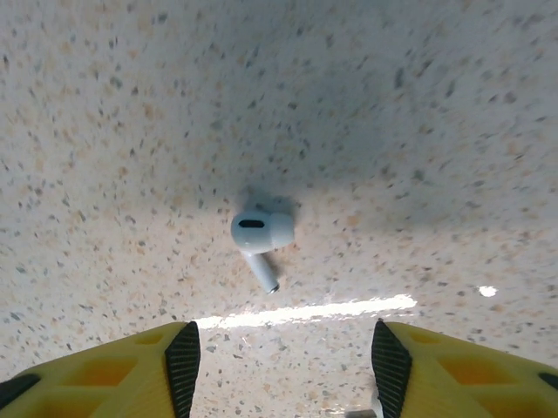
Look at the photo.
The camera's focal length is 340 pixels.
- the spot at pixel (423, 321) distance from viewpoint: 13 cm
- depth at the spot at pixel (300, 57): 11 cm
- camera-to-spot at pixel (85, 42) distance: 12 cm
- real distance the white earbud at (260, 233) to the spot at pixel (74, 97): 9 cm
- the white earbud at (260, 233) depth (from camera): 12 cm
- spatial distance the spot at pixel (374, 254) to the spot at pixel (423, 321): 3 cm
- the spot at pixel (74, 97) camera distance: 13 cm
